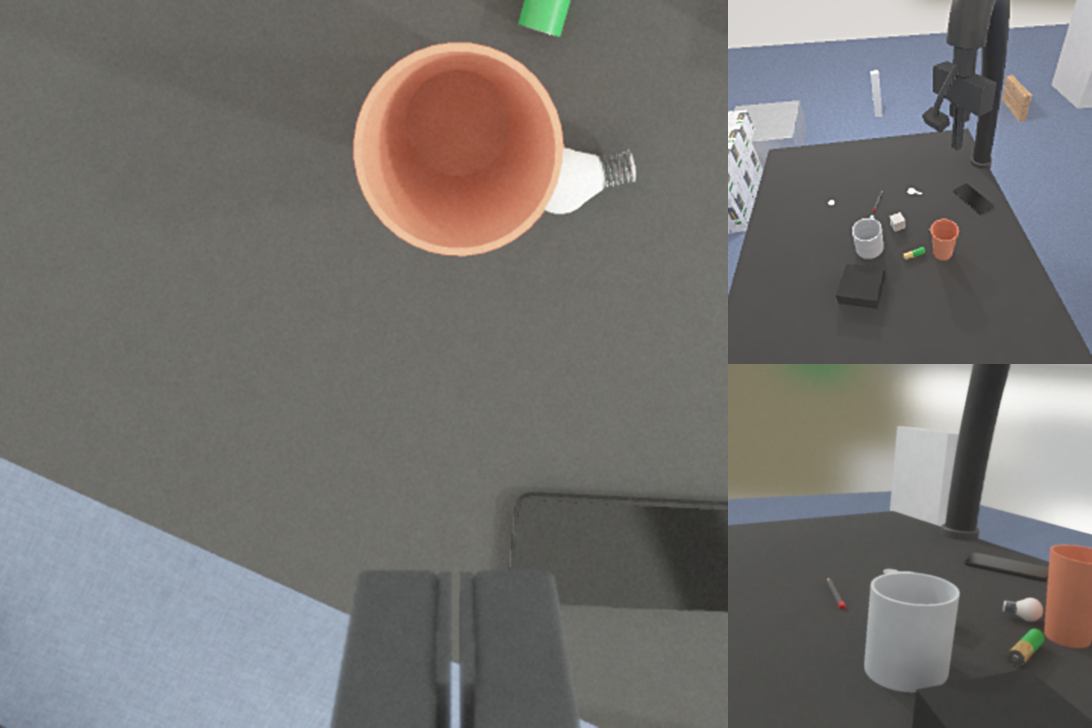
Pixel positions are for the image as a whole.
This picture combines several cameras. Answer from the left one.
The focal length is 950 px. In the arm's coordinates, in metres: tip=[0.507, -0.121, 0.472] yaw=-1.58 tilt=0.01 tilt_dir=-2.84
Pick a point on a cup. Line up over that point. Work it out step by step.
Cup: pixel (458, 148)
Going straight down, the gripper lands at: (454, 150)
Gap right in the image ~ 0.002 m
Gap up in the image ~ 0.001 m
Image right, in the arm's axes = (cos(yaw), sin(yaw)) = (cos(-1.58), sin(-1.58)) = (-0.009, -1.000)
Image up, in the arm's axes = (-sin(yaw), cos(yaw)) = (1.000, -0.009)
Move = gap right * image right + gap up * image up = 0.002 * (-0.009, -1.000) + 0.001 * (1.000, -0.009) = (0.001, -0.002) m
Goal = tip + move = (0.507, -0.121) + (0.001, -0.002) = (0.508, -0.123) m
Length of the move = sqrt(0.001**2 + (-0.002)**2) = 0.002 m
Lined up before moving (within 0.02 m)? 0.002 < 0.02, so yes
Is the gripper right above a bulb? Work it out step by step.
Bulb: pixel (589, 178)
Going straight down, the gripper lands at: (454, 150)
Gap right in the image ~ 0.066 m
Gap up in the image ~ -0.010 m
Image right, in the arm's axes = (cos(yaw), sin(yaw)) = (cos(-1.58), sin(-1.58)) = (-0.009, -1.000)
Image up, in the arm's axes = (-sin(yaw), cos(yaw)) = (1.000, -0.009)
Move = gap right * image right + gap up * image up = 0.066 * (-0.009, -1.000) + (-0.010) * (1.000, -0.009) = (-0.011, -0.066) m
Goal = tip + move = (0.507, -0.121) + (-0.011, -0.066) = (0.496, -0.187) m
Length of the move = sqrt((-0.011)**2 + (-0.066)**2) = 0.067 m
Lined up (within 0.02 m)? 0.067 >= 0.02, so no
